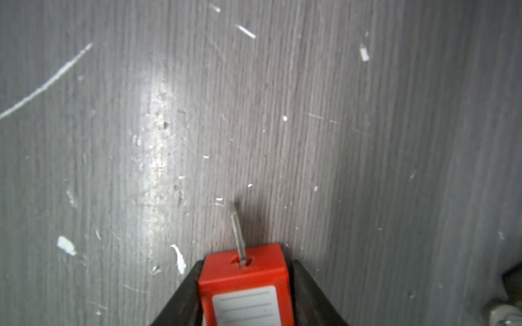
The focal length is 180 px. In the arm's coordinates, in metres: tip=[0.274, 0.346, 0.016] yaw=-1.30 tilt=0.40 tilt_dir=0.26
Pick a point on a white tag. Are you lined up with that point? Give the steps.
White tag: at (249, 307)
Going straight down, the gripper lands at: (246, 269)
Error right in the image ≈ 0.001 m
Error up in the image ≈ -0.004 m
Image right, in the arm's axes = (cos(yaw), sin(yaw)) = (cos(-1.30), sin(-1.30)) = (0.267, -0.964)
Image up, in the arm's axes = (-sin(yaw), cos(yaw)) = (0.964, 0.267)
Move = error right × image right + error up × image up = 0.001 × (0.267, -0.964) + (-0.004) × (0.964, 0.267) = (-0.004, -0.002) m
Goal = tip + move = (0.274, 0.346) + (-0.004, -0.002) = (0.270, 0.344) m
Distance to move = √((-0.004)² + (-0.002)²) = 0.004 m
Lined up (within 0.02 m)? 0.004 < 0.02, so yes
